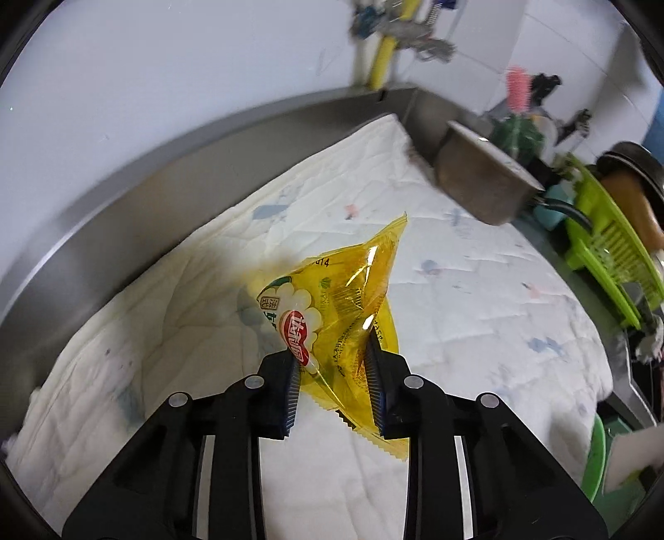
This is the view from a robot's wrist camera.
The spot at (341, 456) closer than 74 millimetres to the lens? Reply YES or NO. NO
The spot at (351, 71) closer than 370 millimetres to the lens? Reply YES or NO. YES
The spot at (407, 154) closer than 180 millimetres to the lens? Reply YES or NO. NO
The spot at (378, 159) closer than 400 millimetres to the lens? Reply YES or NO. YES
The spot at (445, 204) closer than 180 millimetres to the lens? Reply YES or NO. NO
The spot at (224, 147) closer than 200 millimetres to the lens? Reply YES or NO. YES
